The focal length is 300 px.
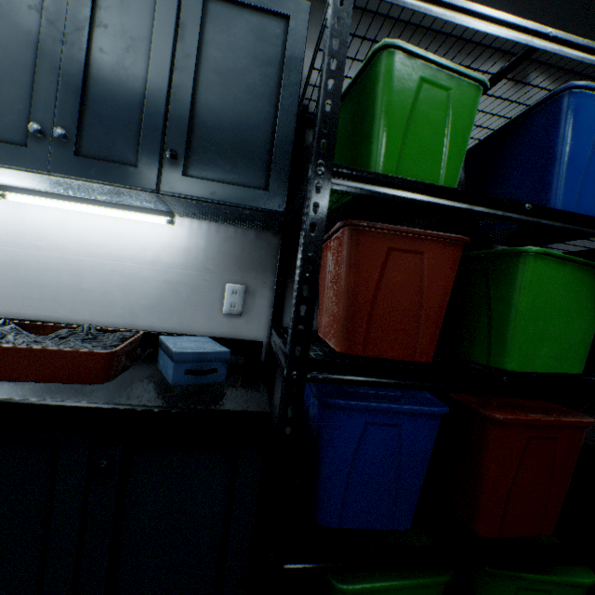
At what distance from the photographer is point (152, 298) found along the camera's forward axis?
4.00 ft

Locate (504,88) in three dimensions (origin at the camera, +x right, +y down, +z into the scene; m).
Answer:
(1.01, -1.02, 1.46)

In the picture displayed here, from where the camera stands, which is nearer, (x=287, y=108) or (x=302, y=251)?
(x=302, y=251)

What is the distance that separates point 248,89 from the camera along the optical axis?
3.15 ft

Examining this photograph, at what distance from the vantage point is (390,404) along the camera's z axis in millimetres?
775

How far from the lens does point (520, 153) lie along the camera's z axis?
0.99 m

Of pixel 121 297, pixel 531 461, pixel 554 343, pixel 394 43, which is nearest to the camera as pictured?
pixel 394 43

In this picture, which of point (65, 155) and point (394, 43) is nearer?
point (394, 43)

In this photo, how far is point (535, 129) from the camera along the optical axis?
94cm

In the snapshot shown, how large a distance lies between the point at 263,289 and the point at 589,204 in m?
1.12

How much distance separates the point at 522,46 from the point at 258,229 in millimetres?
1515

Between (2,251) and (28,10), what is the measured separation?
2.58 ft

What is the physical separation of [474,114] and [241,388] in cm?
106

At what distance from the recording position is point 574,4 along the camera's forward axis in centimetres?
119

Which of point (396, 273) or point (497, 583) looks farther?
point (497, 583)

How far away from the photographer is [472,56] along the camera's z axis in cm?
143

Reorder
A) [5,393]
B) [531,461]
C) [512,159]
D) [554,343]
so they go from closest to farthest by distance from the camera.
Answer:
[5,393]
[531,461]
[554,343]
[512,159]

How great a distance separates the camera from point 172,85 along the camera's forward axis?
3.00 feet

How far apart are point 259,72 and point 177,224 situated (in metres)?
0.63

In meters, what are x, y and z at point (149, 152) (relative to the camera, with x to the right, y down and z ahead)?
(-0.45, -0.44, 0.91)

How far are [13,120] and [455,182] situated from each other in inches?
51.2

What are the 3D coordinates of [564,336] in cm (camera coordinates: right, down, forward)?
(86, 12, 96)

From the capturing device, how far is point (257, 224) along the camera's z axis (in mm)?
1188
